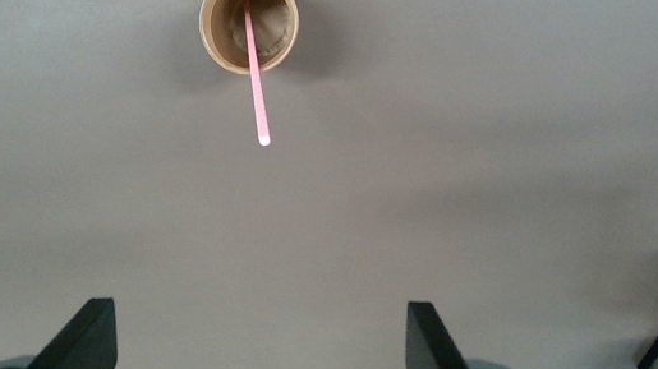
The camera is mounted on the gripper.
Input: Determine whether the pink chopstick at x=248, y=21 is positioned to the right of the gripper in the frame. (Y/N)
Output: N
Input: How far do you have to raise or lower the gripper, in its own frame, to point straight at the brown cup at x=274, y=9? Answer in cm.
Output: up 14.5
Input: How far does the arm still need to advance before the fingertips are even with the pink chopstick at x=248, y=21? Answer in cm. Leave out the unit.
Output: 31.2
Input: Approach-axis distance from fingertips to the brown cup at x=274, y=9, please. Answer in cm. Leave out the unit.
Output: 36.4
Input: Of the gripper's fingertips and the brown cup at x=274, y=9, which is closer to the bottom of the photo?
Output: the gripper's fingertips
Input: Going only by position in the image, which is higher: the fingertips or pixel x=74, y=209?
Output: pixel x=74, y=209
